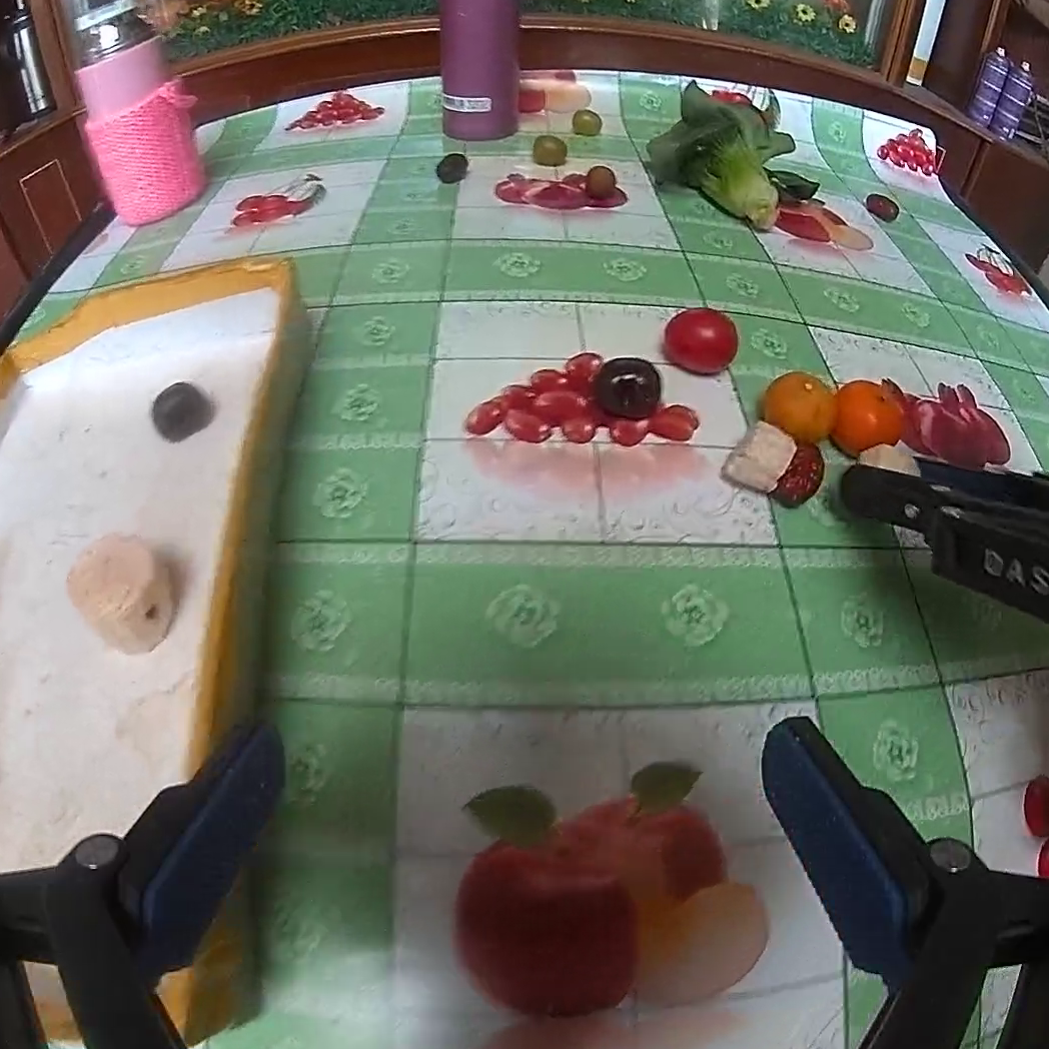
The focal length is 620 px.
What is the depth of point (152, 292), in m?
0.236
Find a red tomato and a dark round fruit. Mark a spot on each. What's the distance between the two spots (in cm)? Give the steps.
Red tomato: at (700, 339), depth ~ 24.4 cm
Dark round fruit: at (628, 384), depth ~ 23.2 cm
Offset in the image plane ~ 4.3 cm
Depth offset = 24.4 - 23.2 = 1.2 cm
Distance = sqrt(offset in the image plane**2 + depth offset**2) = sqrt(4.3**2 + 1.2**2) = 4.5 cm
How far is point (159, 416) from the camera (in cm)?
22.4
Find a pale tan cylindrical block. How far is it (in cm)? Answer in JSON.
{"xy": [121, 588], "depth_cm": 16.9}
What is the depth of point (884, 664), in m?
0.191
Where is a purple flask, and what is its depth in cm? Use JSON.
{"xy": [482, 105], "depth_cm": 38.6}
